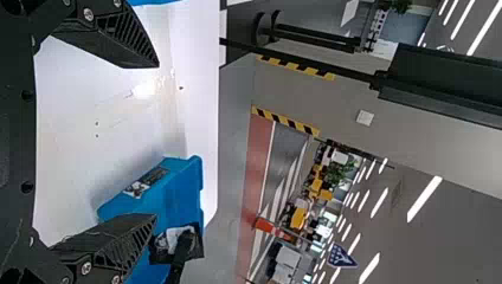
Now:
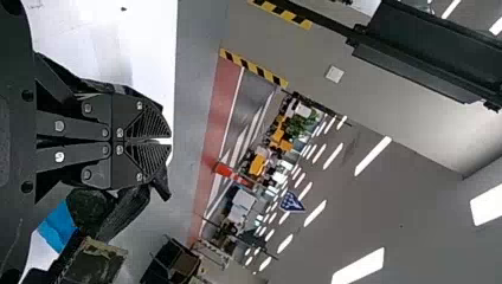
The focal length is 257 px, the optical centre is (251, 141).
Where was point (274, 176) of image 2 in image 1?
[317, 230]
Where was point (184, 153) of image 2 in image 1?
[224, 209]
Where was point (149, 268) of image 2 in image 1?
out of view
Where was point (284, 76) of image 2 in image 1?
[315, 125]
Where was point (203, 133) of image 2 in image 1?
[241, 188]
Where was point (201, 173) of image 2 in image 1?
[242, 230]
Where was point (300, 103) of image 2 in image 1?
[335, 150]
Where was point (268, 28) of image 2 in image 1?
[294, 84]
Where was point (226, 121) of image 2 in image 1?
[263, 174]
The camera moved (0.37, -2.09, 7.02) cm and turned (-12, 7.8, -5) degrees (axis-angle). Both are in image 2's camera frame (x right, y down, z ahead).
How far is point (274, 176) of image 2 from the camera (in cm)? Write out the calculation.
Same point in image 1: (317, 230)
Lens distortion: small
Without the rotation = (317, 230) rotated by (12, -7.8, 5) degrees = (273, 175)
Disparity in x = 273 − 274 = -1 px, too small to triangulate
Depth ≈ 911.4 cm
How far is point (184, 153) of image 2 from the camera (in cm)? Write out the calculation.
Same point in image 1: (224, 209)
Lens distortion: small
Without the rotation = (224, 209) rotated by (12, -7.8, 5) degrees = (186, 151)
Disparity in x = 186 − 184 = 2 px, too small to triangulate
Depth ≈ 336.4 cm
